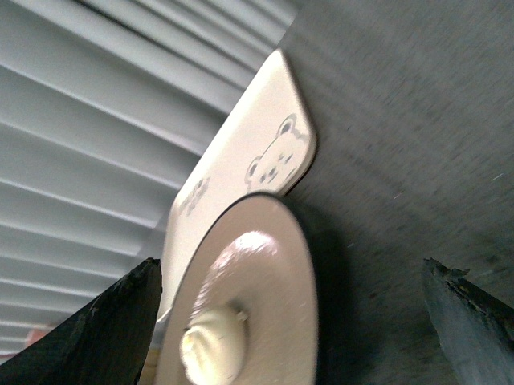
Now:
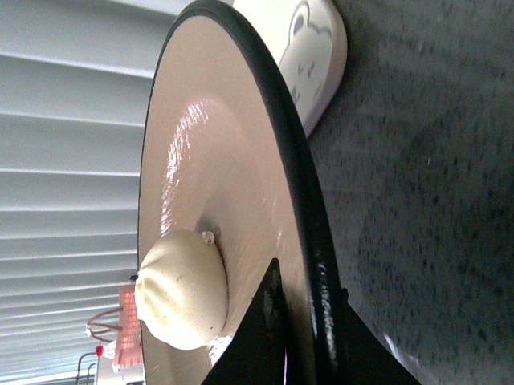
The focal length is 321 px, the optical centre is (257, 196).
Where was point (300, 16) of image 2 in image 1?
[287, 124]
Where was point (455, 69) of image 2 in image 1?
[373, 175]
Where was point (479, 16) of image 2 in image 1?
[386, 152]
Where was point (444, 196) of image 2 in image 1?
[358, 244]
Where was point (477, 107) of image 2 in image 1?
[380, 196]
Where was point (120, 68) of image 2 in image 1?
[130, 117]
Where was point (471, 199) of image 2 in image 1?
[371, 245]
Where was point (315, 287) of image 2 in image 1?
on the gripper
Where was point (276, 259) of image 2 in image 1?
moved
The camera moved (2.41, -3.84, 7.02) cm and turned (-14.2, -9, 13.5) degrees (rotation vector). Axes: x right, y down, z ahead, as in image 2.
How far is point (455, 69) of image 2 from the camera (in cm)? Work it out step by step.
Match in image 1: (373, 175)
Lens distortion: small
Without the rotation = (373, 175) rotated by (14.2, 9, -13.5) degrees = (424, 50)
Disparity in x = 424 − 455 = -31 px
Pixels from centre = 424 − 257 = 167 px
Depth = (focal length × move right − pixels from centre × move ahead) ÷ disparity = (321 × 2.41 − 167 × 7.02) ÷ (-31) = (773.61 − 1172.34) ÷ (-31) = -398.73 ÷ (-31) = 12.9 cm
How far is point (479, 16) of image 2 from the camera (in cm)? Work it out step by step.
Match in image 1: (386, 152)
Lens distortion: small
Without the rotation = (386, 152) rotated by (14.2, 9, -13.5) degrees = (436, 18)
Disparity in x = 436 − 479 = -43 px
Pixels from centre = 436 − 257 = 179 px
Depth = (focal length × move right − pixels from centre × move ahead) ÷ disparity = (321 × 2.41 − 179 × 7.02) ÷ (-43) = (773.61 − 1256.58) ÷ (-43) = -482.97 ÷ (-43) = 11.2 cm
